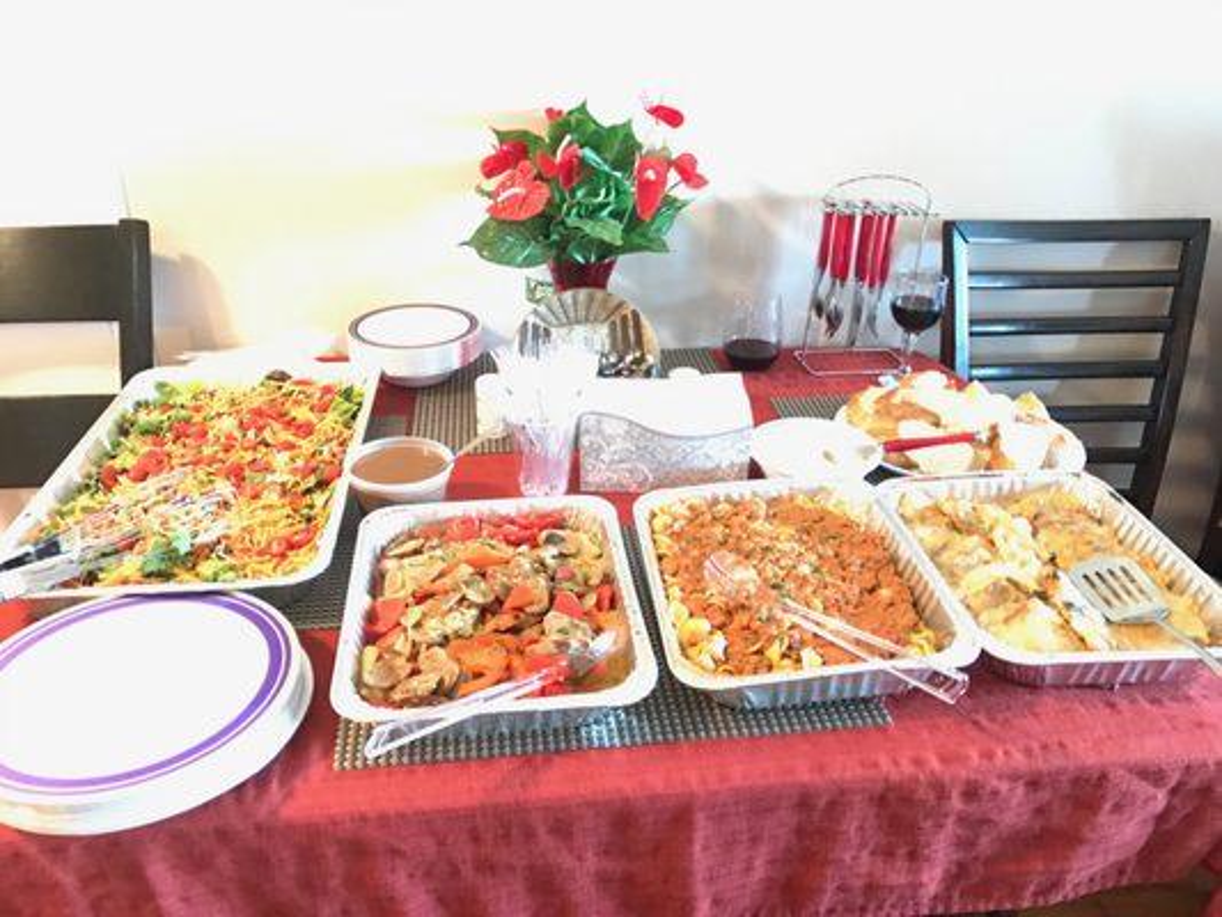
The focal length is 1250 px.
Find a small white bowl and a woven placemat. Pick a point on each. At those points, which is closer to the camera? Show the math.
Small white bowl: at (815, 450), depth ≈ 139.7 cm
Woven placemat: at (622, 725), depth ≈ 106.1 cm
Comparison: 106.1 < 139.7
Closer to the camera: woven placemat
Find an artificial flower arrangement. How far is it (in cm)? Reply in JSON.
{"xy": [581, 193], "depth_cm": 147.1}
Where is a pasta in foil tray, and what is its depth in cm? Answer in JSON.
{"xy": [785, 567], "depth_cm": 116.4}
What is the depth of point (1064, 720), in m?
1.076
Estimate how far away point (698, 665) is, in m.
1.070
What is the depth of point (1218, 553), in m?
1.851
